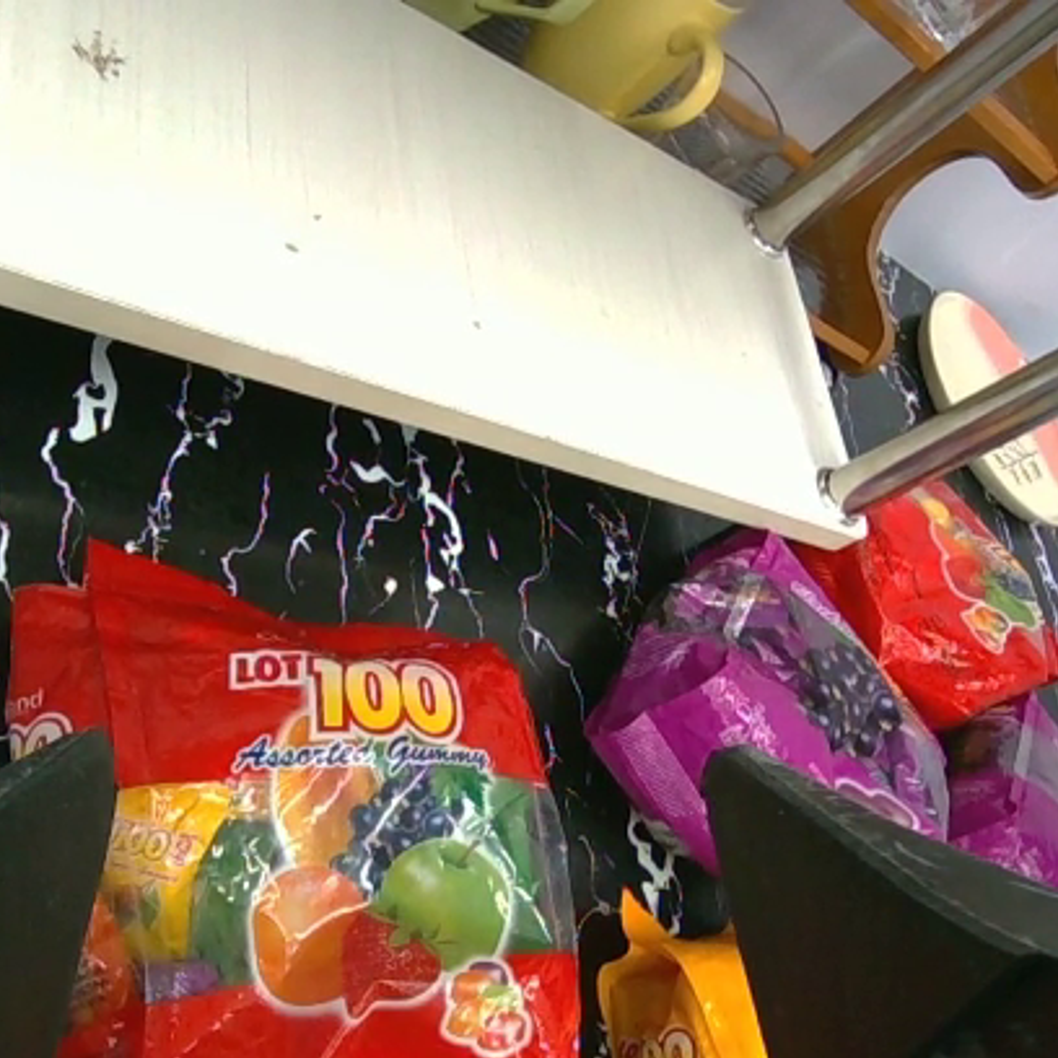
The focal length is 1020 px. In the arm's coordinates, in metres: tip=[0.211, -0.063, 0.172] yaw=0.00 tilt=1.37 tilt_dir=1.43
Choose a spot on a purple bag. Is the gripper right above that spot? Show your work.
Purple bag: at (745, 659)
Where the gripper would land: (141, 892)
Error right in the image ≈ 0.216 m
Error up in the image ≈ 0.110 m
Image right, in the arm's axes = (cos(yaw), sin(yaw)) = (cos(0.00), sin(0.00)) = (1.000, 0.000)
Image up, in the arm's axes = (-sin(yaw), cos(yaw)) = (0.000, 1.000)
Move = error right × image right + error up × image up = 0.216 × (1.000, 0.000) + 0.110 × (0.000, 1.000) = (0.216, 0.110) m
Goal = tip + move = (0.211, -0.063) + (0.216, 0.110) = (0.427, 0.047) m
Distance to move = √(0.216² + 0.110²) = 0.242 m
Lined up (within 0.02 m)? 0.242 ≥ 0.02, so no
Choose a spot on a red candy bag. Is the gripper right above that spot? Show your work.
Red candy bag: at (929, 589)
Where the gripper would land: (141, 892)
Error right in the image ≈ 0.372 m
Error up in the image ≈ 0.190 m
Image right, in the arm's axes = (cos(yaw), sin(yaw)) = (cos(0.00), sin(0.00)) = (1.000, 0.000)
Image up, in the arm's axes = (-sin(yaw), cos(yaw)) = (0.000, 1.000)
Move = error right × image right + error up × image up = 0.372 × (1.000, 0.000) + 0.190 × (0.000, 1.000) = (0.372, 0.190) m
Goal = tip + move = (0.211, -0.063) + (0.372, 0.190) = (0.583, 0.127) m
Distance to move = √(0.372² + 0.190²) = 0.418 m
Lined up (within 0.02 m)? 0.418 ≥ 0.02, so no
